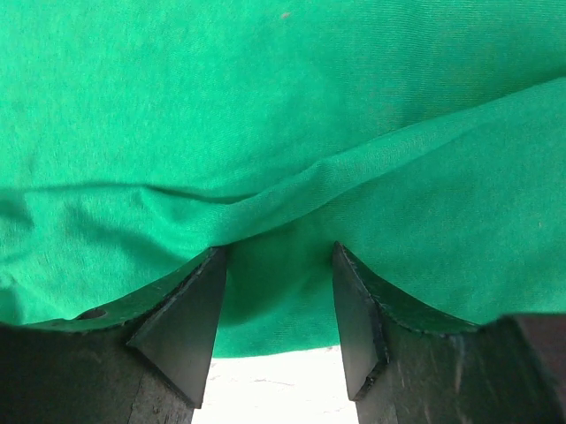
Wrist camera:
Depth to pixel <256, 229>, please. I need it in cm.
13.9 centimetres.
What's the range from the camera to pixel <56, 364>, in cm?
4.8 centimetres.
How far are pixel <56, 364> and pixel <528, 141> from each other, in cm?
14.7 centimetres.
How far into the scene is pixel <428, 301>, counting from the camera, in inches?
5.7 inches.
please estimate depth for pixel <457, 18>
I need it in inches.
4.4 inches.
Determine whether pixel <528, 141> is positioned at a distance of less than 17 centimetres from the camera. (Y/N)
Y.
